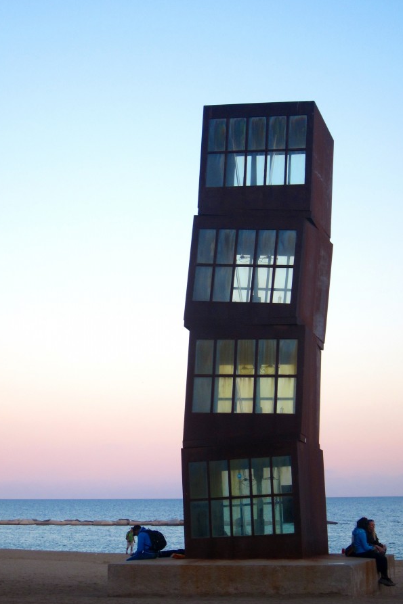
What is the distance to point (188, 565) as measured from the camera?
18766mm

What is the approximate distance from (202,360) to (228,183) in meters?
4.49

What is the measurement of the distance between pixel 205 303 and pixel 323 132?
5643mm

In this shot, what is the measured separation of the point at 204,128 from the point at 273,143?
1.85 metres

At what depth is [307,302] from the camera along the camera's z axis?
2135 centimetres

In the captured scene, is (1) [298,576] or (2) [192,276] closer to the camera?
(1) [298,576]

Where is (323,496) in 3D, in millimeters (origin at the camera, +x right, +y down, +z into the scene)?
(3101, 4943, 22355)

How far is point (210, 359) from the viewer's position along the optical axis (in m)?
21.1

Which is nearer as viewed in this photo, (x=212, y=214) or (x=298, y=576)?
(x=298, y=576)

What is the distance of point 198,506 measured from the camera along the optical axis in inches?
815

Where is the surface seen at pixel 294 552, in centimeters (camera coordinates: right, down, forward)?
(210, 566, 1981)

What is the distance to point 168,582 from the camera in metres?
18.7

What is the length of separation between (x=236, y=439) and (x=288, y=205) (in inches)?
228

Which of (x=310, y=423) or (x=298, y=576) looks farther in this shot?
(x=310, y=423)

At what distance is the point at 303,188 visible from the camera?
21545mm

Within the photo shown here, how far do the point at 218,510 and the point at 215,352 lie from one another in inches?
147

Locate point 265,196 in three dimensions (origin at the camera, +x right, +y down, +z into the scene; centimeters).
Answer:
(158, -259, 2169)

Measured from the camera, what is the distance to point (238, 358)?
2094cm

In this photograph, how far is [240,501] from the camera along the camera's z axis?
20.3m

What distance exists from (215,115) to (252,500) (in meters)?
9.57

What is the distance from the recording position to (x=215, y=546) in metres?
20.4
